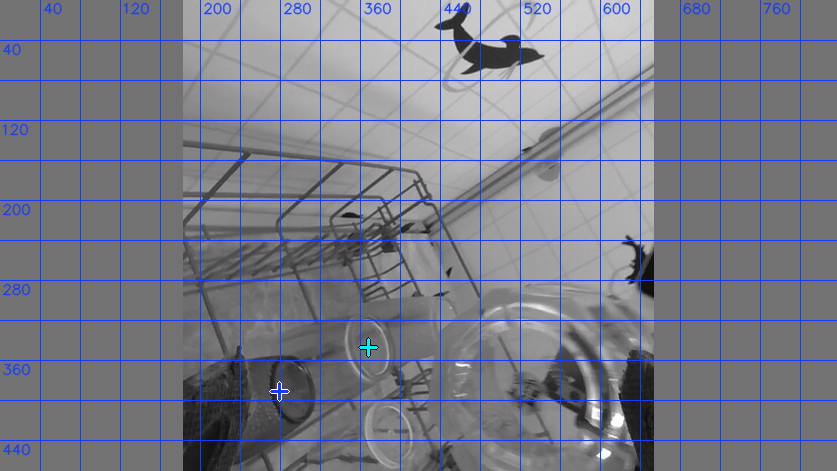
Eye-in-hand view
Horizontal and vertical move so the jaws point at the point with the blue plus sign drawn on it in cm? 10.6 left; 14.1 down
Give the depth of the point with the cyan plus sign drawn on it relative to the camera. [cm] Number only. 34.9
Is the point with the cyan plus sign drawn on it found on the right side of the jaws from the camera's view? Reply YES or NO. NO
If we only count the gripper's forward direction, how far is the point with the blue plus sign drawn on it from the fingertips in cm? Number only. 11.7
